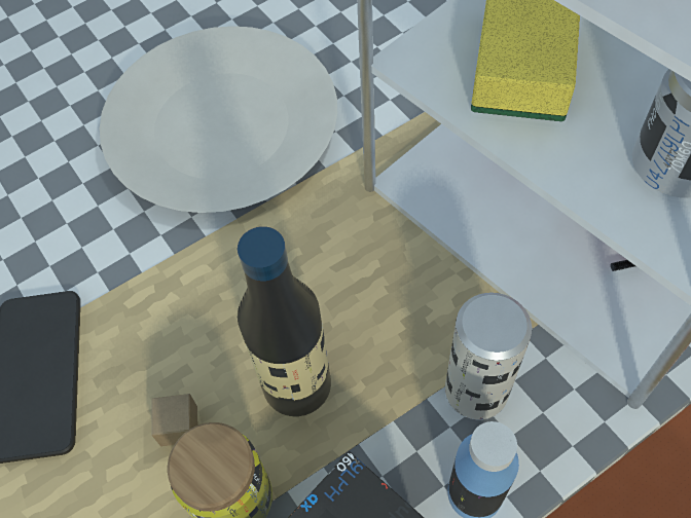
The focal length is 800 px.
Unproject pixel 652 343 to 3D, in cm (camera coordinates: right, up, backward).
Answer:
(26.1, -7.2, -69.4)

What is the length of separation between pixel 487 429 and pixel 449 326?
0.19m

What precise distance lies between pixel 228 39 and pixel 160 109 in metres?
0.11

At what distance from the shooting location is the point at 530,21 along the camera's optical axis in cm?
60.8

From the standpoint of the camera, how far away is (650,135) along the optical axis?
54.4 cm

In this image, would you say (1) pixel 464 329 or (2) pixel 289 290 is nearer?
(2) pixel 289 290

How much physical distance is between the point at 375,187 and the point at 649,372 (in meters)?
0.30

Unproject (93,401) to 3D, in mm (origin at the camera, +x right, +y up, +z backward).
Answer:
(-222, -125, -697)

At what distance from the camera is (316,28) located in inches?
36.02

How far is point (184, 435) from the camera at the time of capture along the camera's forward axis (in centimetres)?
57.4

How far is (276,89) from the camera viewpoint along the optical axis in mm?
865

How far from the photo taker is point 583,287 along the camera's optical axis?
2.374 feet

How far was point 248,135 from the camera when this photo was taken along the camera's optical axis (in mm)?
836

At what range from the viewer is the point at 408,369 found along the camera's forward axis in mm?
700

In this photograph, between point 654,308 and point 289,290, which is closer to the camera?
point 289,290

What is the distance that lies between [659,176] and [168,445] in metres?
0.44
